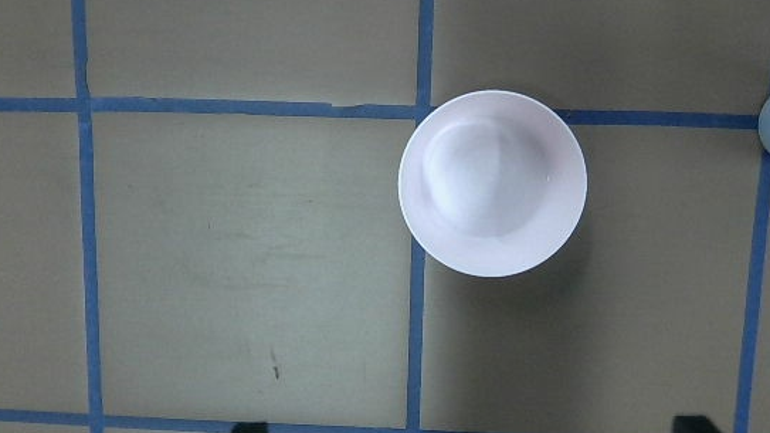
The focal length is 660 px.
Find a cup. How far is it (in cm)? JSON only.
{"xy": [491, 172], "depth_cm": 45.9}
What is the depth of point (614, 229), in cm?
46.5
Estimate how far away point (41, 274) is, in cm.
48.9
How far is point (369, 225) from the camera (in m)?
0.473
